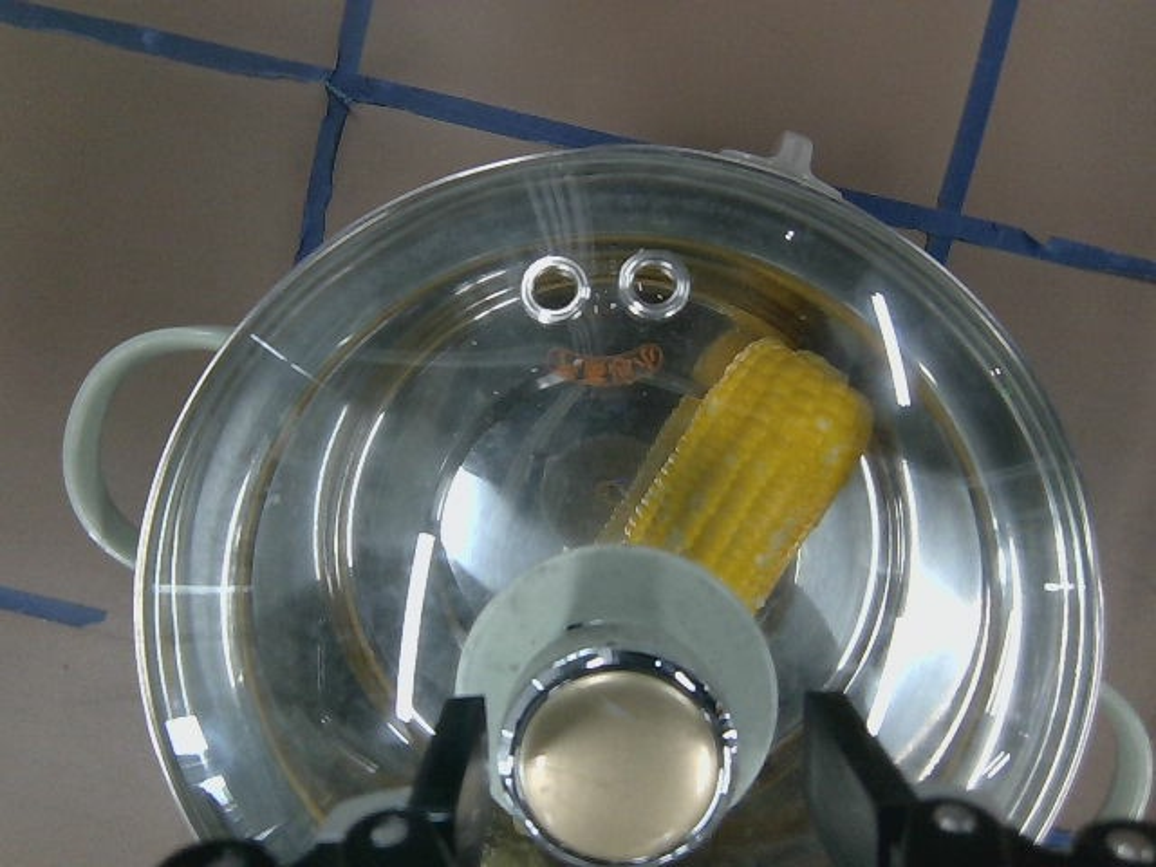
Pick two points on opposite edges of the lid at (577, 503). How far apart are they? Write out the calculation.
Physical size ≈ 22.8 cm
Opposite edges: (153, 498), (1085, 509)
Size in the image = √((1085 − 153)² + (509 − 498)²) = 932 px
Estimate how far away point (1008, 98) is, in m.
0.319
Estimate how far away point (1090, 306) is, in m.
0.328
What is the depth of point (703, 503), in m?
0.248
